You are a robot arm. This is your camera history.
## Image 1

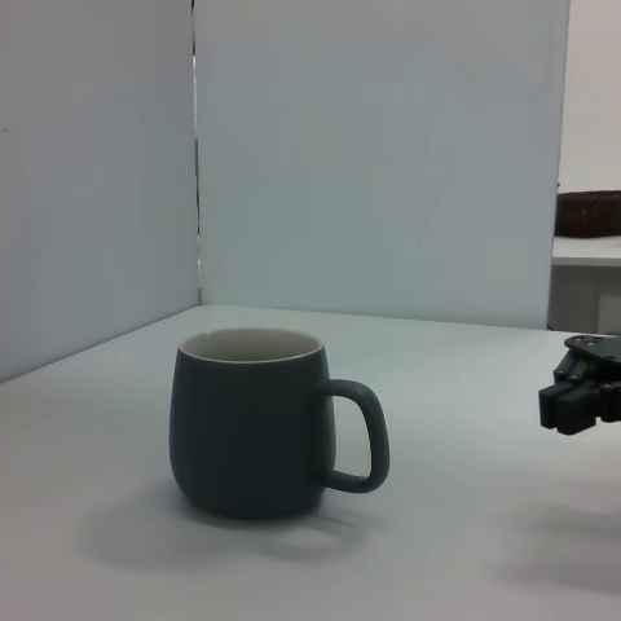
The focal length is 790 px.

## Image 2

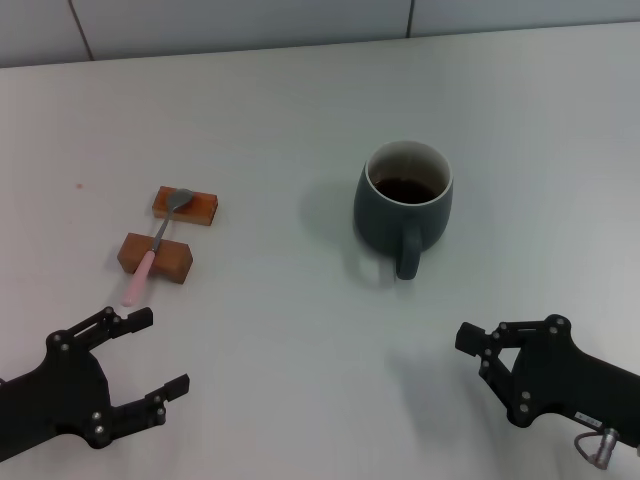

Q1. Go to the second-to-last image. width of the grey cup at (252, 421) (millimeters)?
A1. 110

